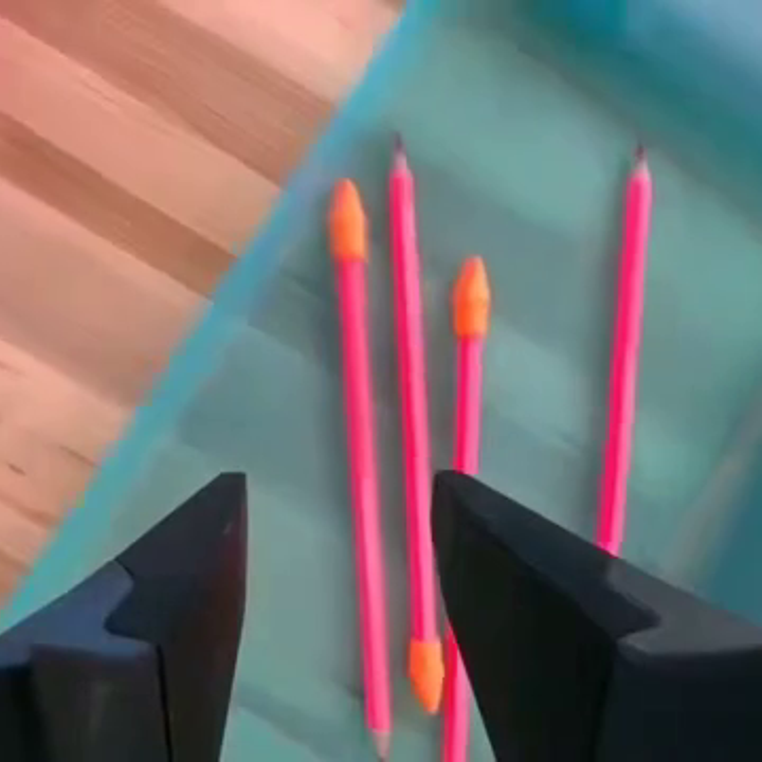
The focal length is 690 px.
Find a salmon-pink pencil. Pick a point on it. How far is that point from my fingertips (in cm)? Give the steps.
Where the fingertips would meet: pixel (349, 499), depth: about 10.9 cm
Salmon-pink pencil: pixel (424, 648), depth: about 22.7 cm
Forward = object depth - fingertip depth = 22.7 - 10.9 = 11.8 cm
Right of the fingertips: about 3.6 cm
Down from the fingertips: about 7.0 cm
Total distance = sqrt(forward^2 + right^2 + down^2) = sqrt(11.8^2 + 3.6^2 + 7.0^2) = 14.2 cm
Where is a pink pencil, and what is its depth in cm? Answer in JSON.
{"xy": [640, 178], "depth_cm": 23.6}
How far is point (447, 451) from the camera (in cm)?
23.1
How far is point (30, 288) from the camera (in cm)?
21.9
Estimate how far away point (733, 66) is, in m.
0.21
